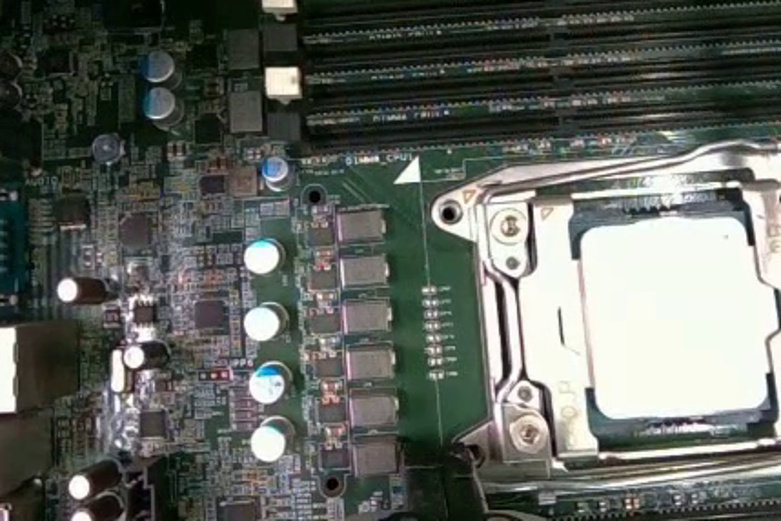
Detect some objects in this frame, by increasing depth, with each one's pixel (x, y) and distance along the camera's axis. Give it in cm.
- cylindrical capacitor: [104, 474]; 15.7 cm
- cylindrical capacitor: [270, 441]; 15.7 cm
- cylindrical capacitor: [142, 356]; 15.7 cm
- cylindrical capacitor: [270, 383]; 15.9 cm
- cylindrical capacitor: [71, 290]; 15.9 cm
- cylindrical capacitor: [266, 321]; 16.1 cm
- cylindrical capacitor: [263, 255]; 16.3 cm
- cylindrical capacitor: [275, 172]; 16.6 cm
- cylindrical capacitor: [162, 108]; 16.9 cm
- cylindrical capacitor: [159, 68]; 17.1 cm
- cylindrical capacitor: [108, 148]; 17.4 cm

